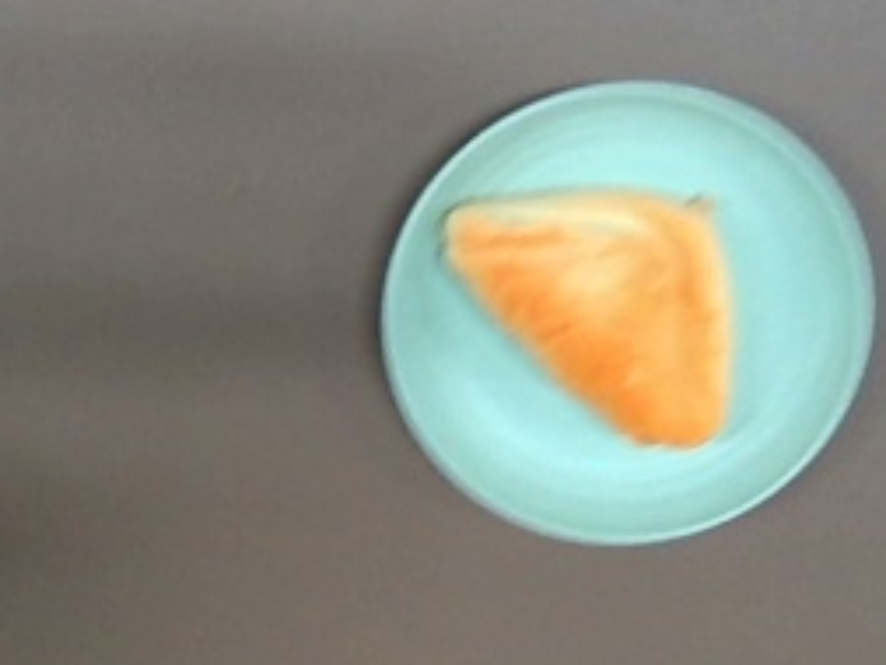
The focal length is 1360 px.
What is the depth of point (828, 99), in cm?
55.8
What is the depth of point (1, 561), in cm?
62.7
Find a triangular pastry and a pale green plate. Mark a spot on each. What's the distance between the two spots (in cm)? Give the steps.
Triangular pastry: pixel (611, 278), depth ≈ 54.8 cm
Pale green plate: pixel (530, 453), depth ≈ 59.5 cm
Offset in the image plane ≈ 8.2 cm
Depth offset = 59.5 − 54.8 = 4.7 cm
Straight-line distance = √(offset in the image plane² + depth offset²) = √(8.2² + 4.7²) = 9.5 cm
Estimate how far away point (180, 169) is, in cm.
57.1
